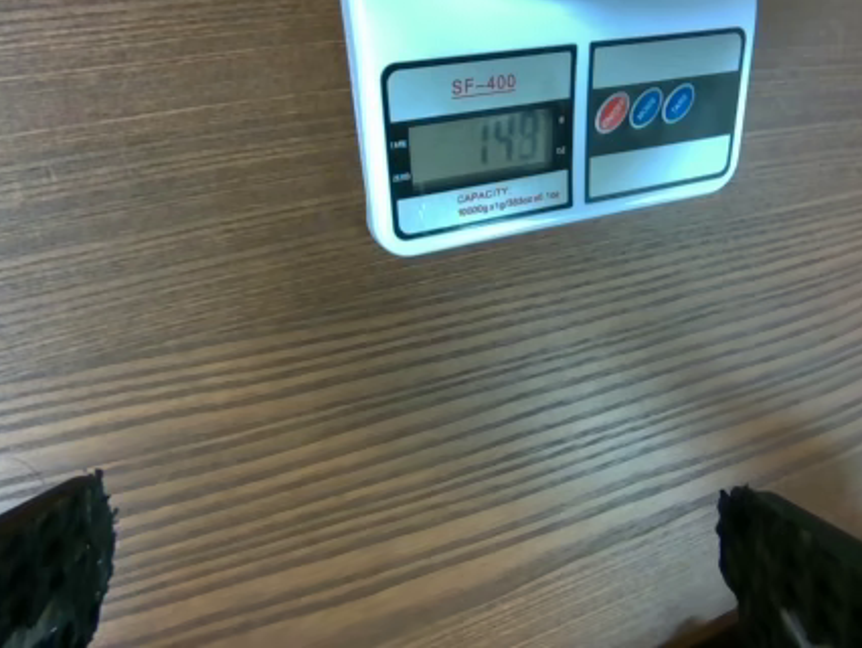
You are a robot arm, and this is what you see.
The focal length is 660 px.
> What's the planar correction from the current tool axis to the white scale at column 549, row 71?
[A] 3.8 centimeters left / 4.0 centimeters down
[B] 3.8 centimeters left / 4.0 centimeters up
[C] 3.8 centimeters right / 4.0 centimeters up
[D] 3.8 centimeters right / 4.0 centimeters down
C
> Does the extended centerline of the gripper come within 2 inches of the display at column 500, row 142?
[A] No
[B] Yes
B
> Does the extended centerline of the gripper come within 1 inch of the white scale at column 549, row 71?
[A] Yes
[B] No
B
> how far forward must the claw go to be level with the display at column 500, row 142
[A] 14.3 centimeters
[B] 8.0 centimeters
A
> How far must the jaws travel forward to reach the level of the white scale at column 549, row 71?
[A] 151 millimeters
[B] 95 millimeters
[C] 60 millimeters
A
